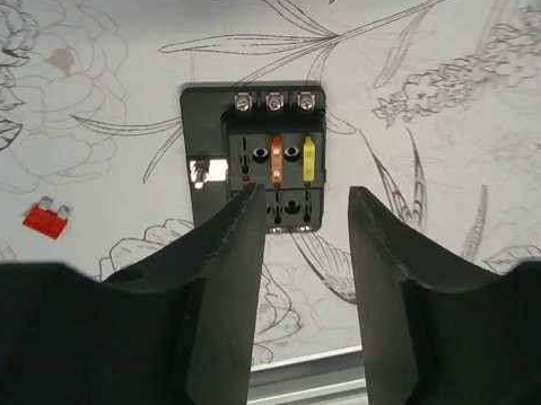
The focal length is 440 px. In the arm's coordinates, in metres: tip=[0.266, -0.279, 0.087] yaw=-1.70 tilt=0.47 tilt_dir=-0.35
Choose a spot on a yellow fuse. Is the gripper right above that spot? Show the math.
Yellow fuse: pixel (308, 147)
Going straight down, the gripper lands at: (282, 122)
Offset right in the image ≈ 0.011 m
Offset up in the image ≈ -0.009 m
Image right, in the arm's axes = (cos(yaw), sin(yaw)) = (cos(-1.70), sin(-1.70)) = (-0.129, -0.992)
Image up, in the arm's axes = (-sin(yaw), cos(yaw)) = (0.992, -0.129)
Move = offset right * image right + offset up * image up = 0.011 * (-0.129, -0.992) + (-0.009) * (0.992, -0.129) = (-0.010, -0.010) m
New position = tip + move = (0.266, -0.279) + (-0.010, -0.010) = (0.256, -0.289) m
Length of the move = sqrt((-0.010)^2 + (-0.010)^2) = 0.014 m
Lined up (within 0.02 m)? 0.014 < 0.02, so yes
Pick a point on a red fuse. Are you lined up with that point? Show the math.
Red fuse: pixel (48, 222)
Going straight down, the gripper lands at: (282, 122)
Offset right in the image ≈ -0.127 m
Offset up in the image ≈ -0.058 m
Image right, in the arm's axes = (cos(yaw), sin(yaw)) = (cos(-1.70), sin(-1.70)) = (-0.129, -0.992)
Image up, in the arm's axes = (-sin(yaw), cos(yaw)) = (0.992, -0.129)
Move = offset right * image right + offset up * image up = -0.127 * (-0.129, -0.992) + (-0.058) * (0.992, -0.129) = (-0.041, 0.133) m
New position = tip + move = (0.266, -0.279) + (-0.041, 0.133) = (0.225, -0.146) m
Length of the move = sqrt((-0.041)^2 + 0.133^2) = 0.139 m
Lined up (within 0.02 m)? 0.139 >= 0.02, so no
